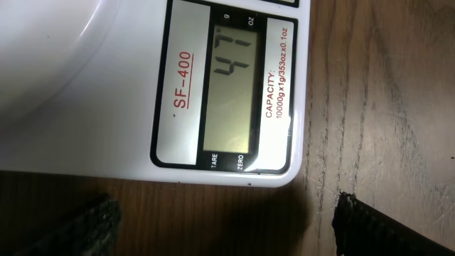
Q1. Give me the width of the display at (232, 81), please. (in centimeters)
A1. 1.9 cm

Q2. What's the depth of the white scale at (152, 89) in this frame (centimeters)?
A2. 9.0 cm

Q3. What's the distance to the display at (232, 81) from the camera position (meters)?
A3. 0.096 m

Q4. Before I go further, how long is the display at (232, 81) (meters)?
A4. 0.052 m

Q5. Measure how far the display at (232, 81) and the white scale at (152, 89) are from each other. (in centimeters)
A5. 3.2 cm

